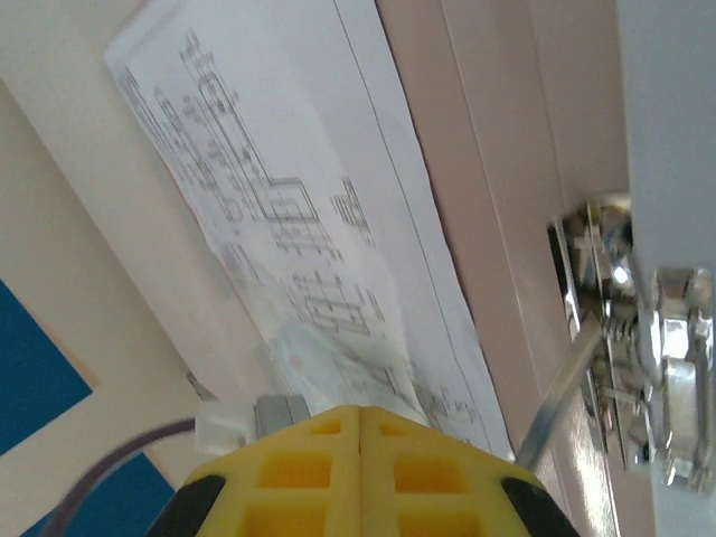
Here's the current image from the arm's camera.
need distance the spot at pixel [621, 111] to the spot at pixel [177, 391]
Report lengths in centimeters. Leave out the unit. 81.5
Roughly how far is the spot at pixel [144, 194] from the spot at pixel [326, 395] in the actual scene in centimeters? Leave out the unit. 21.9
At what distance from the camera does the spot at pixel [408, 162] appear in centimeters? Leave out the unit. 13.8
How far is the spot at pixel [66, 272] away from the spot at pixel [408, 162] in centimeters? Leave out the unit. 65.1
